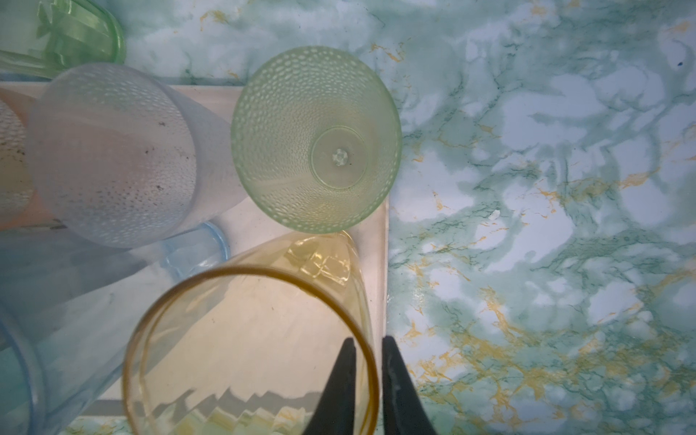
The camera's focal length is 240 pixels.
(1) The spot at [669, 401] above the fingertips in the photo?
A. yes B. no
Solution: B
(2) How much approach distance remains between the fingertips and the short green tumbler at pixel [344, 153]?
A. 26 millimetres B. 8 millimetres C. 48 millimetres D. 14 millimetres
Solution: C
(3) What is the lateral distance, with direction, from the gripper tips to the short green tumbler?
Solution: 9 millimetres left
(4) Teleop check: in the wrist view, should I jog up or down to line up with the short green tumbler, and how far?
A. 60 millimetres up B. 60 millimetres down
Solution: A
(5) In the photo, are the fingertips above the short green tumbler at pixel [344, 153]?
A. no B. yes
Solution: A
